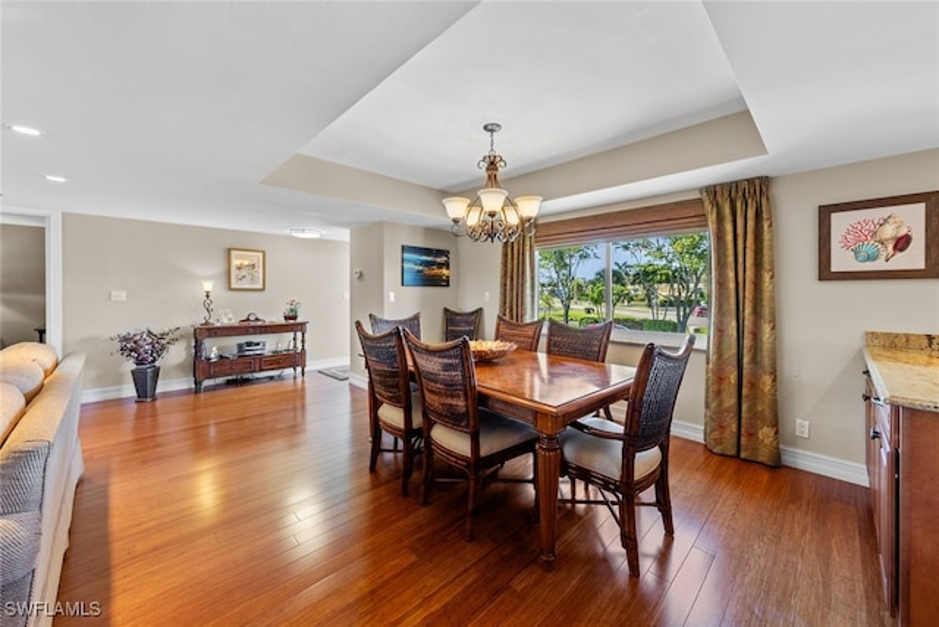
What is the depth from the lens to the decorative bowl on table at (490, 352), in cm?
262.5
